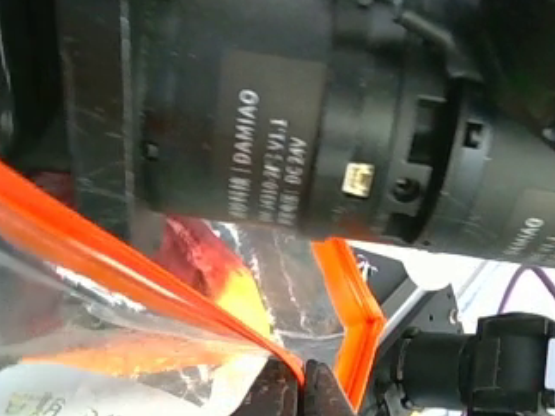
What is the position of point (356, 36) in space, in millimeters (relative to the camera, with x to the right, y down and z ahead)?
(15, -32, 129)

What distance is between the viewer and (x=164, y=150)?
0.133 meters

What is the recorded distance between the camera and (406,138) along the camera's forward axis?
0.422 ft

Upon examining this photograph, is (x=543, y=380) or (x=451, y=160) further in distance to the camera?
(x=543, y=380)

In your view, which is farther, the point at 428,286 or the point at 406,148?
the point at 428,286

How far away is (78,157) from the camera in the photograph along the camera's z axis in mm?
122

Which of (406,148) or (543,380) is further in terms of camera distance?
(543,380)

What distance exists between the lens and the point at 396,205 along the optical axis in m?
0.137

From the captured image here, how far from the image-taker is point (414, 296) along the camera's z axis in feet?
1.892

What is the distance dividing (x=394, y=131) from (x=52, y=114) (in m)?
0.065

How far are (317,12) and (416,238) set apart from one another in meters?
0.049

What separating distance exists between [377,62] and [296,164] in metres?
0.024

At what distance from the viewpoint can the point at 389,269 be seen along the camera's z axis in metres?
0.558

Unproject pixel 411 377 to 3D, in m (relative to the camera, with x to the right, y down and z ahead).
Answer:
(0.108, 0.136, 0.524)

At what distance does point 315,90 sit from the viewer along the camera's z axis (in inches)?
4.98

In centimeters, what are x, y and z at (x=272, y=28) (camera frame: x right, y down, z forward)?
(-0.1, -3.3, 12.8)

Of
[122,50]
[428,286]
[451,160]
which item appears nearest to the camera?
[122,50]

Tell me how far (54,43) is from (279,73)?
0.040 meters

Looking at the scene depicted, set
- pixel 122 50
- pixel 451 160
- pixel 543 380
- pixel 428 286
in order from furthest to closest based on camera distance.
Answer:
pixel 428 286
pixel 543 380
pixel 451 160
pixel 122 50

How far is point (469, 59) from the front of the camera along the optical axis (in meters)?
0.126

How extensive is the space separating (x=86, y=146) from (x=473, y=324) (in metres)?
0.584

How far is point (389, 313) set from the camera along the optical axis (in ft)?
1.804
